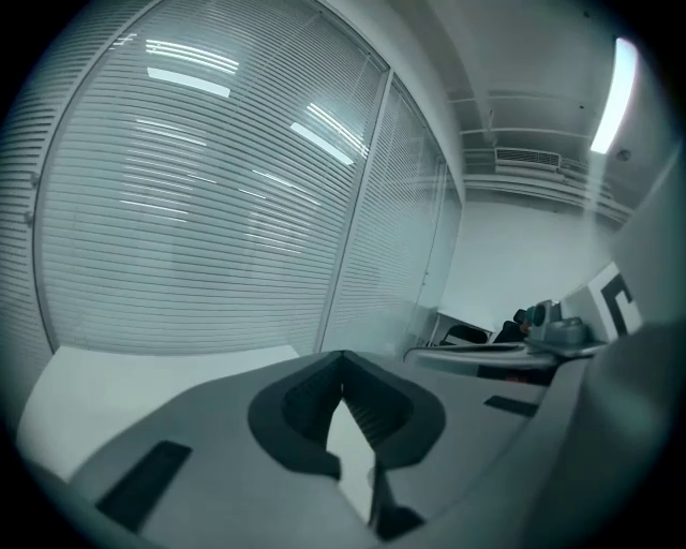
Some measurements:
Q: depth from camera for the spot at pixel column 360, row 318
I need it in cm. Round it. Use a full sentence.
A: The z-distance from the camera to the spot at pixel column 360, row 318 is 91 centimetres.
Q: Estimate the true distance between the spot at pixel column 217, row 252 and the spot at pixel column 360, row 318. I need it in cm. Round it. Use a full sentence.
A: The direct distance between the spot at pixel column 217, row 252 and the spot at pixel column 360, row 318 works out to 77 centimetres.
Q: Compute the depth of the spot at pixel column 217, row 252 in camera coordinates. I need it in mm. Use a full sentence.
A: The distance from the camera to the spot at pixel column 217, row 252 is 406 millimetres.
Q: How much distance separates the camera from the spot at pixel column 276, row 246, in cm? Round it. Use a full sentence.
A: In camera coordinates, the spot at pixel column 276, row 246 has a depth of 53 centimetres.
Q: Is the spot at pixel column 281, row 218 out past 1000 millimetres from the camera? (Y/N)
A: N.
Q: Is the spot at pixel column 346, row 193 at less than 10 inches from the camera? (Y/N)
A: N.
